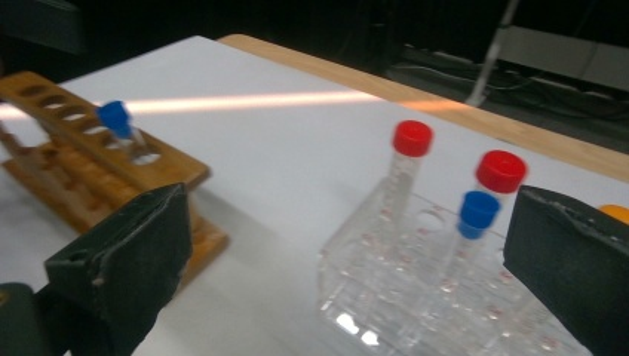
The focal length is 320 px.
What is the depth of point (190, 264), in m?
0.237
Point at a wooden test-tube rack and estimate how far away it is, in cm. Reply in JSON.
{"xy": [92, 171], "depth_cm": 30.9}
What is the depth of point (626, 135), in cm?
148.4
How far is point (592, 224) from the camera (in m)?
0.064
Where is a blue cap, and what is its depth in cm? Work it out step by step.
Location: (112, 114)
Edges: (107, 125), (128, 115)
Size in the image = sqrt((128 - 107)^2 + (125 - 115)^2) = 23 px
Physical size: about 1.4 cm
Depth = focal length * physical size / size in the image = 320 * 1.4 / 23 = 19.5 cm
